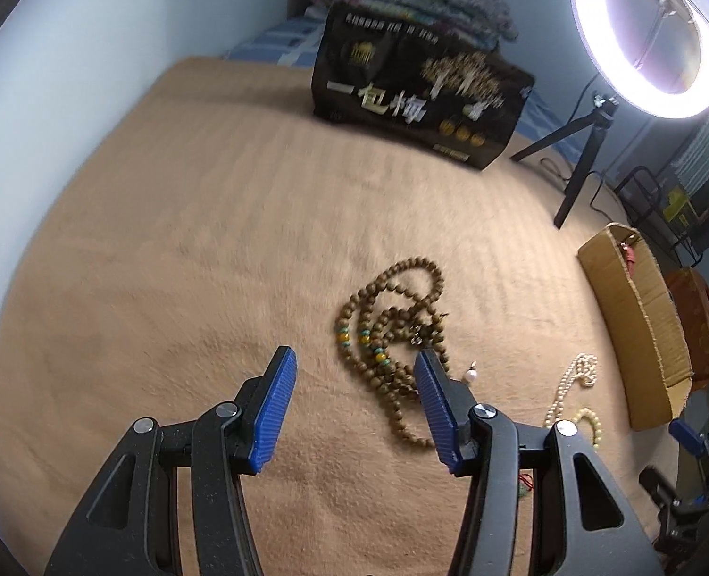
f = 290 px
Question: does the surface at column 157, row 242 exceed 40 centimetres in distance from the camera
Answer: no

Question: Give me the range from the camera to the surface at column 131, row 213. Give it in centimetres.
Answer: approx. 18.5 centimetres

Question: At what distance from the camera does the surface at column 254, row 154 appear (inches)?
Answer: approx. 9.6 inches

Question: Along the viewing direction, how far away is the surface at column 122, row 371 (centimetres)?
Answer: approx. 13.6 centimetres

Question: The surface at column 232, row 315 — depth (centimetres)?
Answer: approx. 17.4 centimetres

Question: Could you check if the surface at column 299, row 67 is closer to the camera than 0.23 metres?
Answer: no

